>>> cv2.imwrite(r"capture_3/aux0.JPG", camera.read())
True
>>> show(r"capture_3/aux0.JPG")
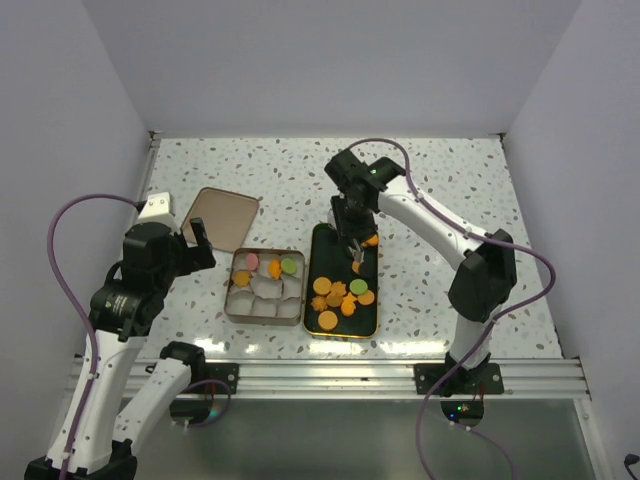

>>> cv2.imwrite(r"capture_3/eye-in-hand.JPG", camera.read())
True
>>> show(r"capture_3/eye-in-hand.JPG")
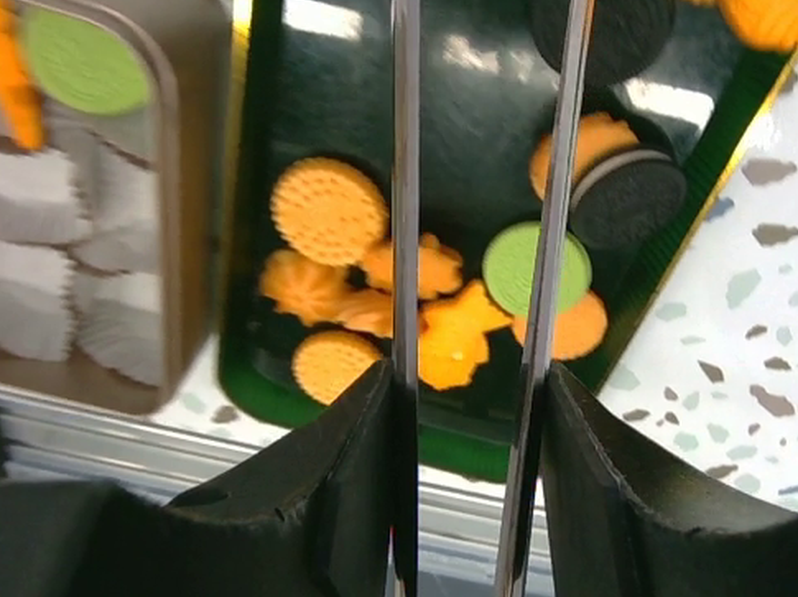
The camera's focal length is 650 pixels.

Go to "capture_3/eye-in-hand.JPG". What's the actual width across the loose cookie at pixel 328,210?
About 4.7 centimetres.
